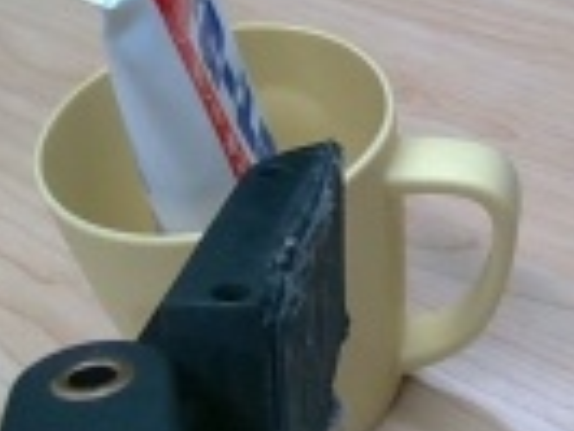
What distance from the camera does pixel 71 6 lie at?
50.8 centimetres

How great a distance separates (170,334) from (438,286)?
247 millimetres

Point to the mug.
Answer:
(105,239)

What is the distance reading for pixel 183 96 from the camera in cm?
19.0

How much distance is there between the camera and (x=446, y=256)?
0.324m

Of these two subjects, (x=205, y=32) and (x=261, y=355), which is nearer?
(x=261, y=355)

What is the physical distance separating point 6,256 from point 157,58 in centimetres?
21.0

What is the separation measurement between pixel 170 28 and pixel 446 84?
0.762 feet

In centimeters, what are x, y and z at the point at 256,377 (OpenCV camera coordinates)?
(-0.2, 1.3, 7.6)

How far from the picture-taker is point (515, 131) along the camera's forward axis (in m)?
0.366

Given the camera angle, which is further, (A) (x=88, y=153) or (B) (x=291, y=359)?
(A) (x=88, y=153)

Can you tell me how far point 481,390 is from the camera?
0.918ft

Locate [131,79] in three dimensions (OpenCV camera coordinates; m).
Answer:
(-0.028, -0.026, 0.184)

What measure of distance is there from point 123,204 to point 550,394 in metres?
0.134

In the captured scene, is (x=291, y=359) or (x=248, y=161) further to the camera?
(x=248, y=161)

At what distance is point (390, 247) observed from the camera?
235 millimetres

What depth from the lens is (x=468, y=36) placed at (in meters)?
0.422

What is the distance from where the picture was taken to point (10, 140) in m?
0.427
